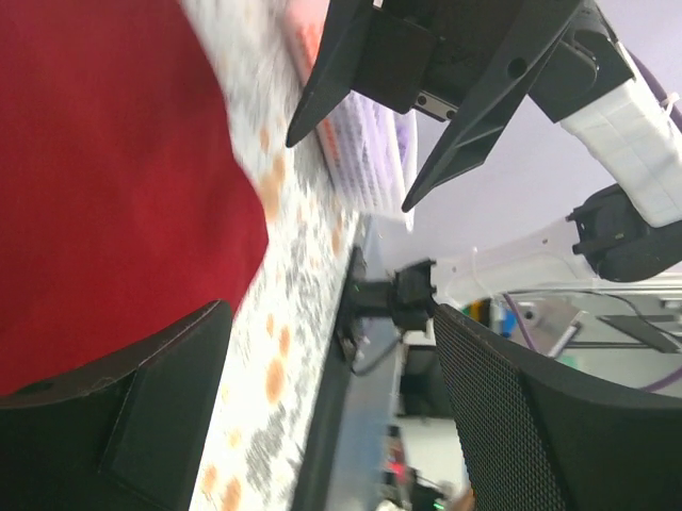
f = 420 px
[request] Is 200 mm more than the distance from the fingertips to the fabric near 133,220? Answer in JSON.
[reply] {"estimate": true}
